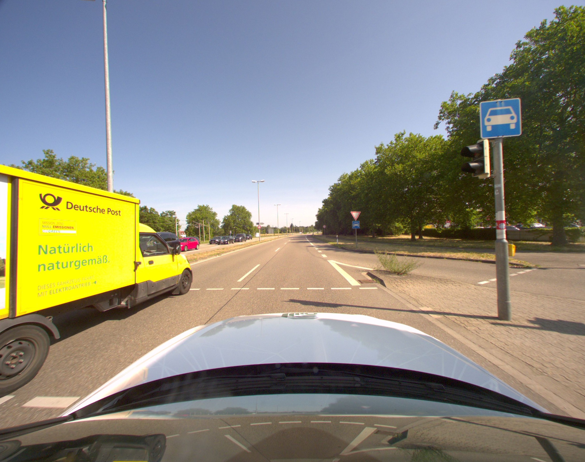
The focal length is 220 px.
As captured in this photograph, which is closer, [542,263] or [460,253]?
[542,263]

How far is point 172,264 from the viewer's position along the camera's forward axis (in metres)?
5.17

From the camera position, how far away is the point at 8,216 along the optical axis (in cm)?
216

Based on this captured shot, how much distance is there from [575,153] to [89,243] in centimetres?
2174

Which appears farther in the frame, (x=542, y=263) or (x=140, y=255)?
(x=542, y=263)

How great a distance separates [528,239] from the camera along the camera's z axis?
24322 mm

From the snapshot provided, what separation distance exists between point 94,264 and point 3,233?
1.02 meters

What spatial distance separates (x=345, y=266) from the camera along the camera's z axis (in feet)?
31.1

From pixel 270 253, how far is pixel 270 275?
28.1 ft

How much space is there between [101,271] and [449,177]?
21.9 metres

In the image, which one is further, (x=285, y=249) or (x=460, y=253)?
(x=285, y=249)

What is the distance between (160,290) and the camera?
4649 mm

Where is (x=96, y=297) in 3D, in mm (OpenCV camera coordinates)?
(-3057, 1029, 3351)

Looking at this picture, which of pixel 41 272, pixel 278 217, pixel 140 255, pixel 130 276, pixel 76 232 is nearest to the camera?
pixel 41 272

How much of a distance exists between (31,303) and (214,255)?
42.3 ft

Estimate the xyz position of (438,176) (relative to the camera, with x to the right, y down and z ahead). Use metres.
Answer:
(17.48, -6.44, 27.01)

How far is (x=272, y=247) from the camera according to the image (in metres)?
23.5

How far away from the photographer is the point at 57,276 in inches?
102

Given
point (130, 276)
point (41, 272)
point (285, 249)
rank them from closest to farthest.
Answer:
point (41, 272)
point (130, 276)
point (285, 249)

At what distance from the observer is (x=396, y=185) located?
95.6ft

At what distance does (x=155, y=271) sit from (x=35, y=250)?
2161 millimetres

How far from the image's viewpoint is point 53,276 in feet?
8.38

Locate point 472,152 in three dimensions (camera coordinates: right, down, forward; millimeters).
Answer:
(2950, -1271, 3660)
